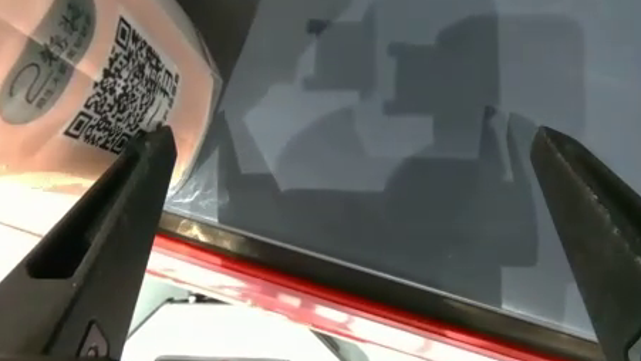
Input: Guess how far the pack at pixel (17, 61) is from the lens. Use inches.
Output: 3.3 in.
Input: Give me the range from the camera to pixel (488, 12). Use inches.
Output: 7.2 in.
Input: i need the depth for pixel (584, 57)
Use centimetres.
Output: 18.3 cm.
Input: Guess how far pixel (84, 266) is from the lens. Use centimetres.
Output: 7.8 cm.
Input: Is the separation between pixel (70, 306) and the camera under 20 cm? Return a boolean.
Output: True
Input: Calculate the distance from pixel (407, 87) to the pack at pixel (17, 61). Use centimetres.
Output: 13.8 cm.
